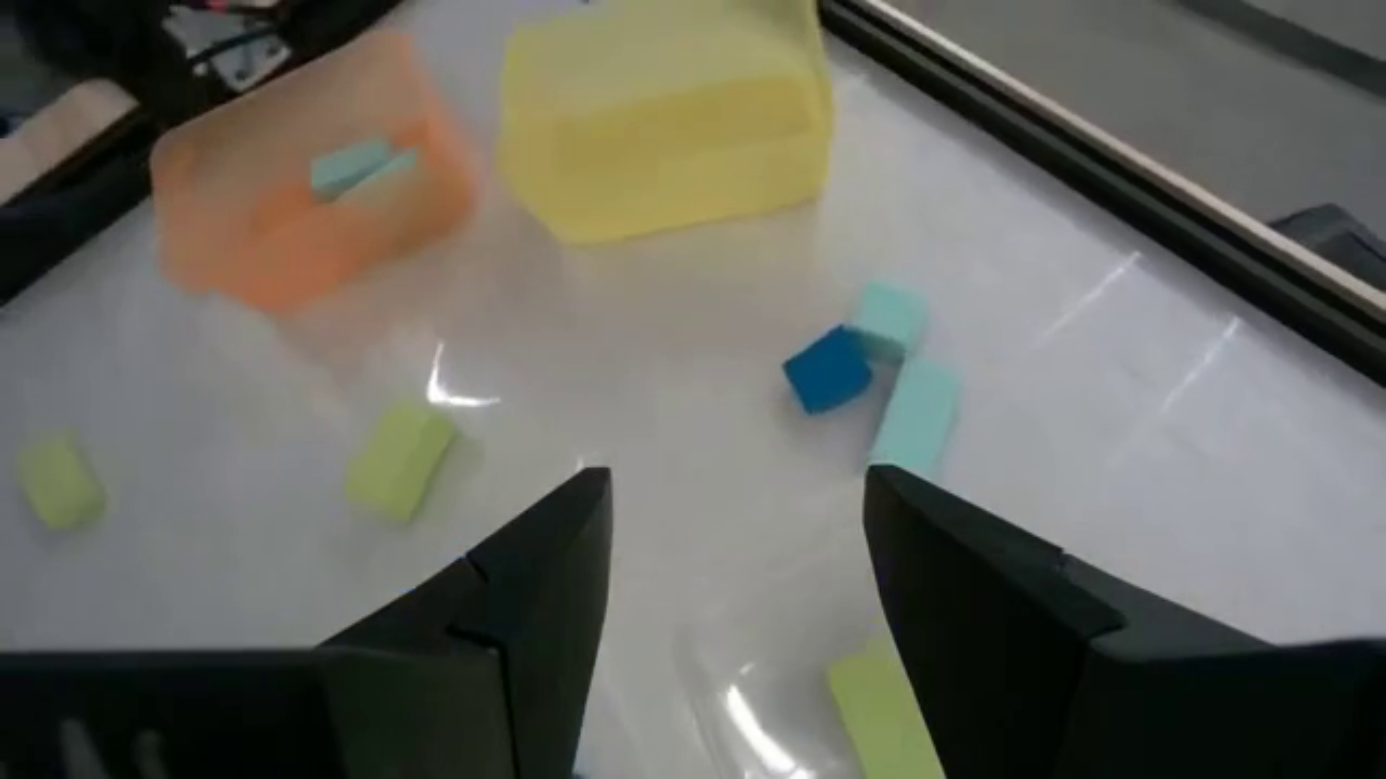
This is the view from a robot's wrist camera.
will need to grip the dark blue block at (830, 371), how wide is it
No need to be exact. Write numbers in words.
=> Four centimetres
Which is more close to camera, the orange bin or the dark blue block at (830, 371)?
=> The dark blue block
